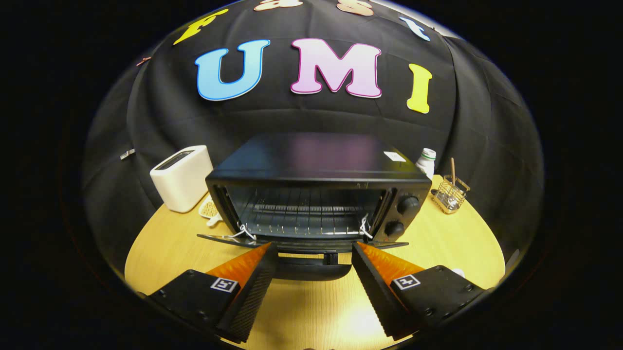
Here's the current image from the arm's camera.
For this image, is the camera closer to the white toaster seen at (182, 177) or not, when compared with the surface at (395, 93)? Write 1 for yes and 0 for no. 1
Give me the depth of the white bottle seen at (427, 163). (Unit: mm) 319 mm
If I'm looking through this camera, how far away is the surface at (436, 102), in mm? 544 mm
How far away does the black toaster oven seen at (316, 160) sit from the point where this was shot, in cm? 22.9 cm
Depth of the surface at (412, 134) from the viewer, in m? 0.638 m
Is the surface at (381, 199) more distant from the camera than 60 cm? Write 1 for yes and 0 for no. 0
